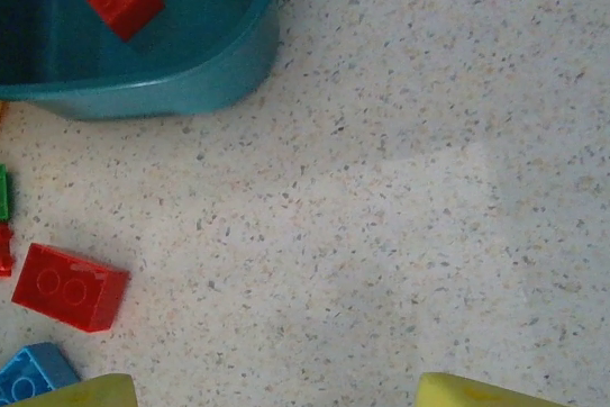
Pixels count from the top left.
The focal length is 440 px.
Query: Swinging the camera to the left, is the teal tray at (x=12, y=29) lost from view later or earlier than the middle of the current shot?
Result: later
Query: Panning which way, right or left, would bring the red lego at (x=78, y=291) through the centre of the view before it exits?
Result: left
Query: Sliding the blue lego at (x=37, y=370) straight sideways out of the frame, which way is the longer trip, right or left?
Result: right
